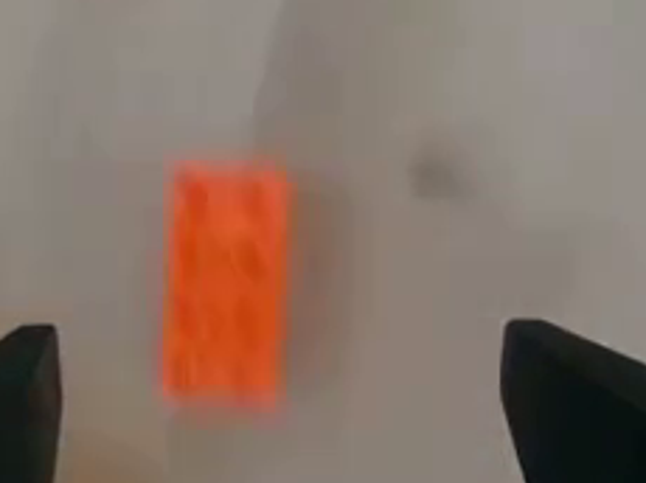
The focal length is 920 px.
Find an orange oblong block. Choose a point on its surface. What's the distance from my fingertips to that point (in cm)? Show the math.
Where the fingertips would meet: at (287, 373), depth: about 10.9 cm
Orange oblong block: at (228, 197), depth: about 24.3 cm
Ahead = object depth - fingertip depth = 24.3 - 10.9 = 13.4 cm
Right of the fingertips: about -0.3 cm
Down from the fingertips: about -2.4 cm
Distance = sqrt(ahead^2 + right^2 + down^2) = sqrt(13.4^2 + (-0.3)^2 + (-2.4)^2) = 13.6 cm
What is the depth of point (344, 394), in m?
0.258
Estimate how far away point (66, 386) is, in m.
0.274
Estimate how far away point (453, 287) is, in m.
0.252
